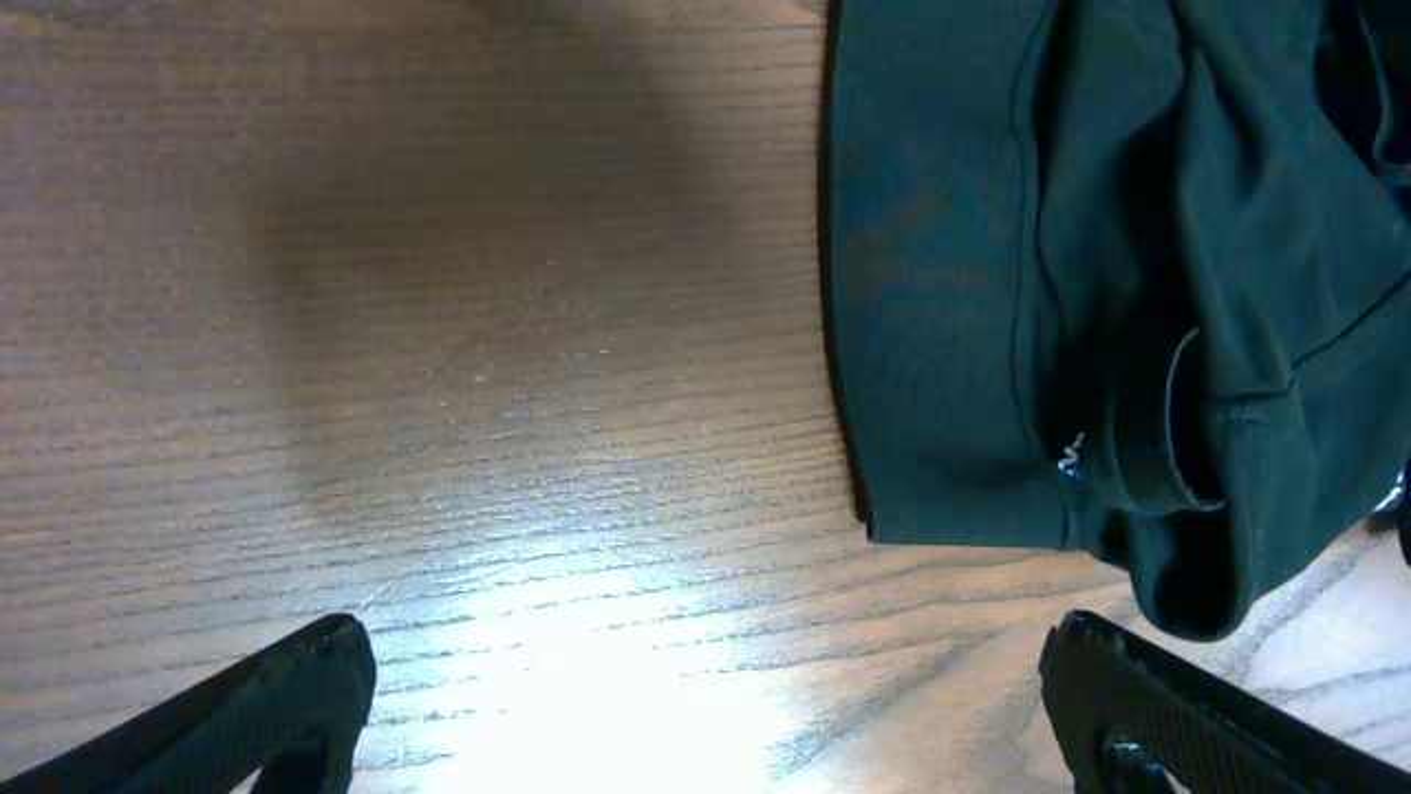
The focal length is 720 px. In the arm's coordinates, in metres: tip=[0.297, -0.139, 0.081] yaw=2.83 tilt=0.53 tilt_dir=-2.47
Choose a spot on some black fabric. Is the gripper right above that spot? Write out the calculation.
Black fabric: pixel (1118, 245)
Where the gripper would land: (595, 522)
Offset right in the image: about 0.148 m
Offset up in the image: about 0.077 m
Image right, in the arm's axes = (cos(yaw), sin(yaw)) = (cos(2.83), sin(2.83)) = (-0.952, 0.307)
Image up, in the arm's axes = (-sin(yaw), cos(yaw)) = (-0.307, -0.952)
Move = offset right * image right + offset up * image up = 0.148 * (-0.952, 0.307) + 0.077 * (-0.307, -0.952) = (-0.165, -0.028) m
New position = tip + move = (0.297, -0.139) + (-0.165, -0.028) = (0.132, -0.167) m
Length of the move = sqrt((-0.165)^2 + (-0.028)^2) = 0.167 m
Lined up (within 0.02 m)? 0.167 >= 0.02, so no
